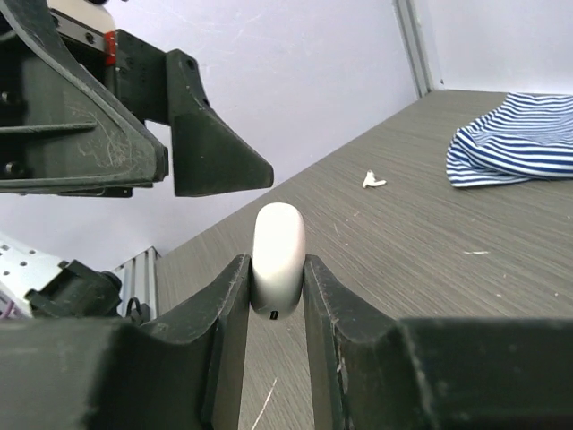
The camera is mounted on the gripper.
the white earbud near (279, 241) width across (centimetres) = 2
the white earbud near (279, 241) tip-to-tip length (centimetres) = 5
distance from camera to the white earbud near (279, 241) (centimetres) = 13
